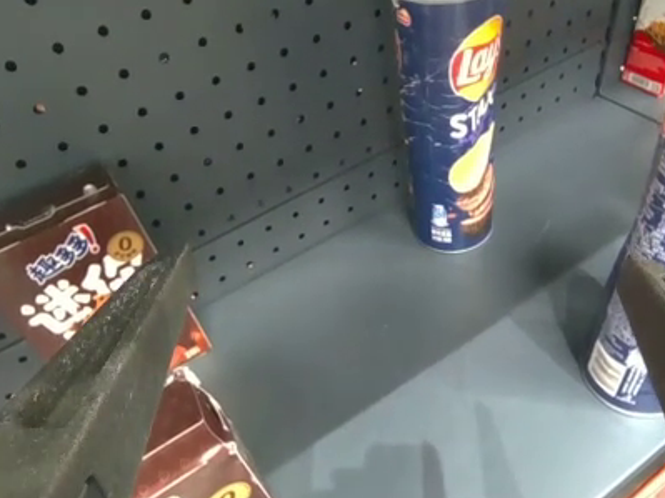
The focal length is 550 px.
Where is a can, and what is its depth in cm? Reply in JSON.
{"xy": [450, 25], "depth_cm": 30.7}
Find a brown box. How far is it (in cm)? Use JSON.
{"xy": [50, 252], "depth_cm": 29.9}
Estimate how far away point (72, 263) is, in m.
0.311
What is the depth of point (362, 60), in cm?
39.2
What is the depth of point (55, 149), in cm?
31.6
